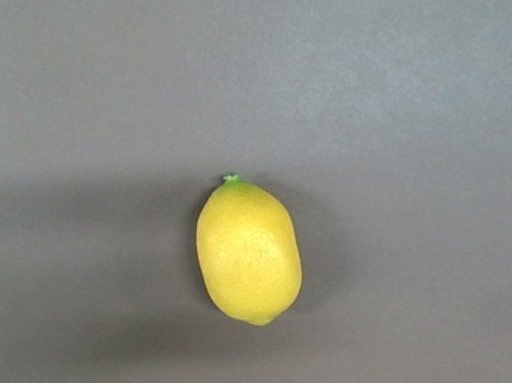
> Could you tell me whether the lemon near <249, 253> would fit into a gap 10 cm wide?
yes
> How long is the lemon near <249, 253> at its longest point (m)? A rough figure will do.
I make the lemon near <249, 253> about 0.09 m.
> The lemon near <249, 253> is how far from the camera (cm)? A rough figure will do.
Looks like 32 cm.
